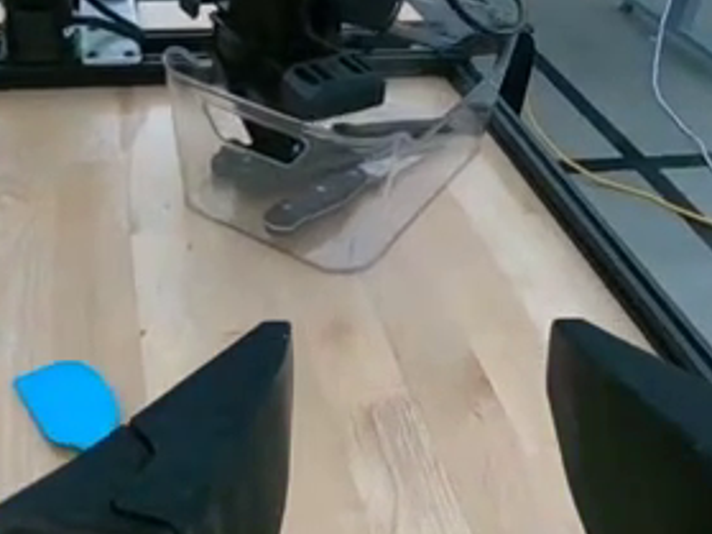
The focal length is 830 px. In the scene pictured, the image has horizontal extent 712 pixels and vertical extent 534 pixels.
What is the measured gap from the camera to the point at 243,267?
52.8cm

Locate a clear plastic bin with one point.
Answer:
(348, 169)

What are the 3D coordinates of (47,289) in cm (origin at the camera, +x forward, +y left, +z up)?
(49.2, 18.5, -1.3)

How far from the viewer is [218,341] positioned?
0.476m

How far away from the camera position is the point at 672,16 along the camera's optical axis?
313.9cm

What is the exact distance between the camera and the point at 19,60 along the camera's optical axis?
2.190ft

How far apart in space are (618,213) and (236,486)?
2.310 m

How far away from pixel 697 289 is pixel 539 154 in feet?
5.013

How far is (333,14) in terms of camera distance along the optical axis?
0.497 metres

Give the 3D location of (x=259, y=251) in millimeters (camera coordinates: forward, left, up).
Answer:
(544, 64, 11)

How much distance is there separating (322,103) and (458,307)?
0.152 metres

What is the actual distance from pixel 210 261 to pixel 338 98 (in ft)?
0.440

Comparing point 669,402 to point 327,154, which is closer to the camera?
point 669,402

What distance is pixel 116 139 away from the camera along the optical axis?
0.633 metres

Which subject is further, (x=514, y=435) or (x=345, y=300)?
(x=345, y=300)

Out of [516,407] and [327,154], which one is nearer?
[516,407]

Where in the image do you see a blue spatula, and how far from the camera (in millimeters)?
[72,402], 425 millimeters

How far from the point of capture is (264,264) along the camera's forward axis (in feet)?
1.748

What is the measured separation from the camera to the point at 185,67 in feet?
1.813
